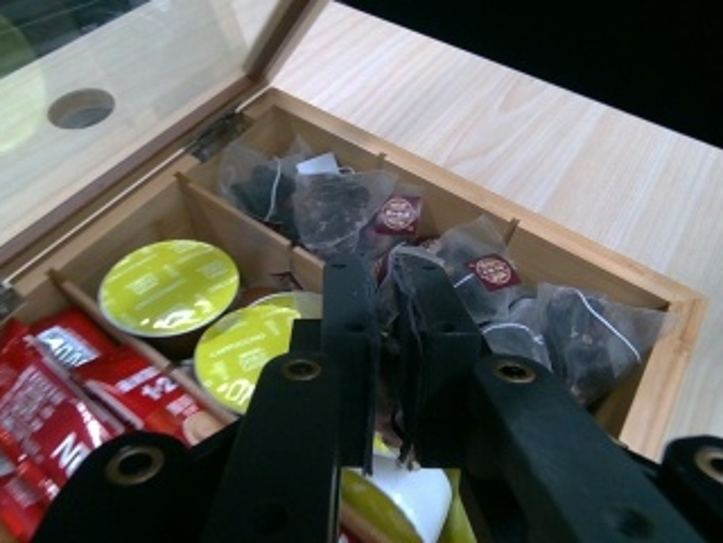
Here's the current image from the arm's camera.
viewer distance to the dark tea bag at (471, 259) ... 8.8 in
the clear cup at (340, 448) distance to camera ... not in this picture
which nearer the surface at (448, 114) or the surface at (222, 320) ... the surface at (222, 320)
